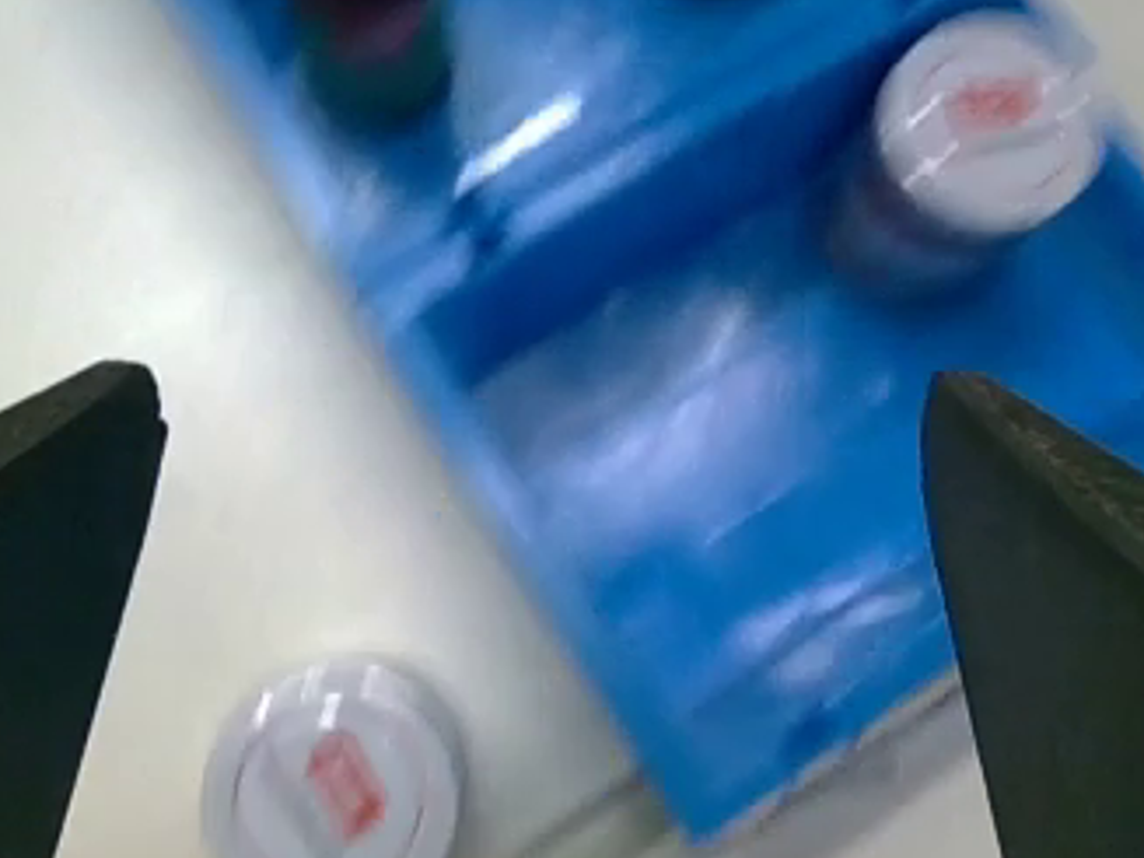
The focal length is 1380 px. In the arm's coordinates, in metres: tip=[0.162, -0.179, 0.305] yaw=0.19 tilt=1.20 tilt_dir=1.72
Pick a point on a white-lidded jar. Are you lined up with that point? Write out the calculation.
White-lidded jar: at (984, 141)
Spot straight below the gripper: (475, 592)
Error right in the picture ≈ 0.134 m
Error up in the picture ≈ 0.114 m
Picture right, in the arm's axes = (cos(yaw), sin(yaw)) = (cos(0.19), sin(0.19)) = (0.982, 0.189)
Picture up, in the arm's axes = (-sin(yaw), cos(yaw)) = (-0.189, 0.982)
Move = error right · picture right + error up · picture up = 0.134 · (0.982, 0.189) + 0.114 · (-0.189, 0.982) = (0.110, 0.137) m
Goal = tip + move = (0.162, -0.179) + (0.110, 0.137) = (0.272, -0.042) m
Length of the move = √(0.110² + 0.137²) = 0.176 m
Lined up (within 0.02 m)? 0.176 ≥ 0.02, so no
